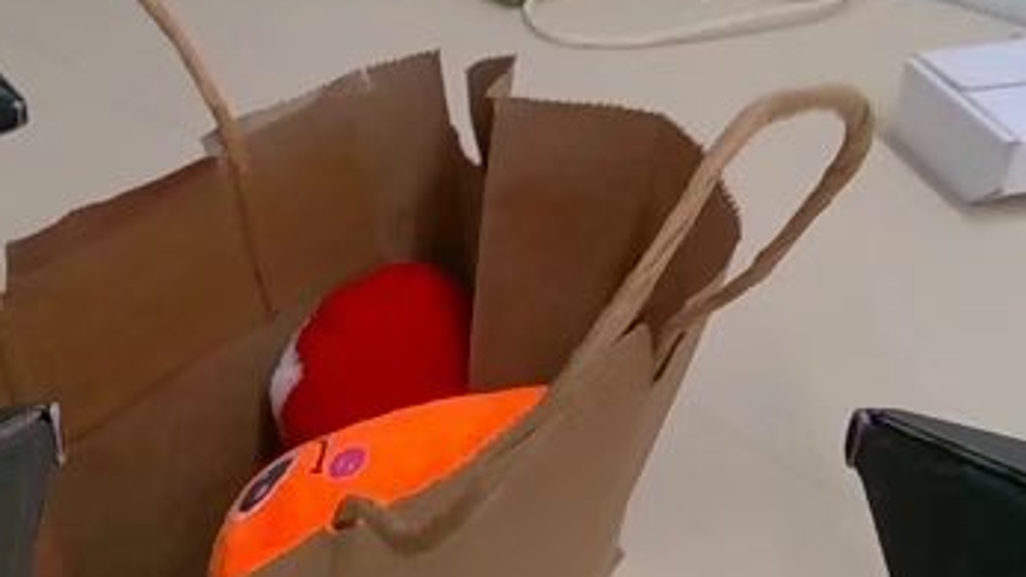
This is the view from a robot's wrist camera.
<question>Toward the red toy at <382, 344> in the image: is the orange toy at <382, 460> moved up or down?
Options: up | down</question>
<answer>up</answer>
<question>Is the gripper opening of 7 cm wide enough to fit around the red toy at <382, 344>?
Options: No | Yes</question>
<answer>Yes</answer>
